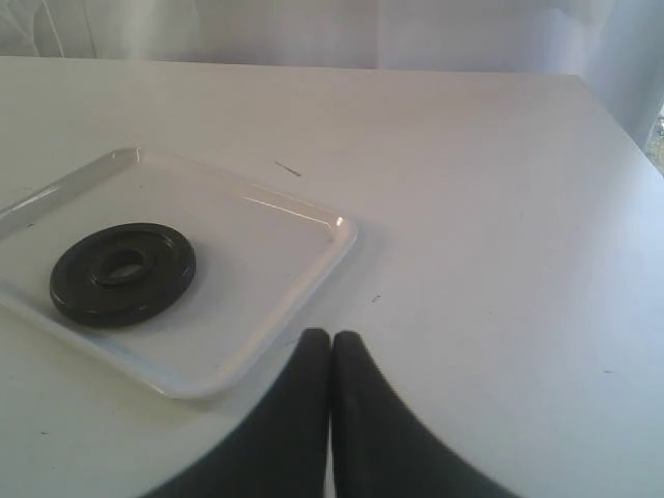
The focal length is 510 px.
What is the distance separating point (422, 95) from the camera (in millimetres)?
626

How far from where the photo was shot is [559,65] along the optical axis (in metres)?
0.667

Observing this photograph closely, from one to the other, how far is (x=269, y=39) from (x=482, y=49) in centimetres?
28.2

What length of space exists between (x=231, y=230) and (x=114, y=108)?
28.6cm

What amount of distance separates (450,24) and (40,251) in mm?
532

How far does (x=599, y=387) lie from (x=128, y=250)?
0.322 metres

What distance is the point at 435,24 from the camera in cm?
65.7

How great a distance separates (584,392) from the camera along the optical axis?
11.71 inches

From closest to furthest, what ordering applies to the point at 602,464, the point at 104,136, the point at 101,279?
the point at 602,464 < the point at 101,279 < the point at 104,136

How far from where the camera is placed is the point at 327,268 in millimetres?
381

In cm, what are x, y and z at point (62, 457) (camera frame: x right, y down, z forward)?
(-14.0, 12.1, 26.9)

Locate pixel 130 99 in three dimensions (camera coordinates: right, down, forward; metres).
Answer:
(-0.242, -0.152, 0.621)

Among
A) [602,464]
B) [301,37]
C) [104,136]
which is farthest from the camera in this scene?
[301,37]

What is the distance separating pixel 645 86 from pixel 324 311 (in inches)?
22.14

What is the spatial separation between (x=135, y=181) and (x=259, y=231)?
0.145 m

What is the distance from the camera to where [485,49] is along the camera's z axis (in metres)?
0.668

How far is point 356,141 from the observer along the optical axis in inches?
21.14

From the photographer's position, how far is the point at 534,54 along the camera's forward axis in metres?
0.664

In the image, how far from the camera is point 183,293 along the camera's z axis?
357 millimetres

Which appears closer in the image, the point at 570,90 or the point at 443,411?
the point at 443,411

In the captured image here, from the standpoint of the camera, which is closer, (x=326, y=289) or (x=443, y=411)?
(x=443, y=411)

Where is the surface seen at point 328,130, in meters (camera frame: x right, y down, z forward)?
(-0.003, -0.103, 0.556)
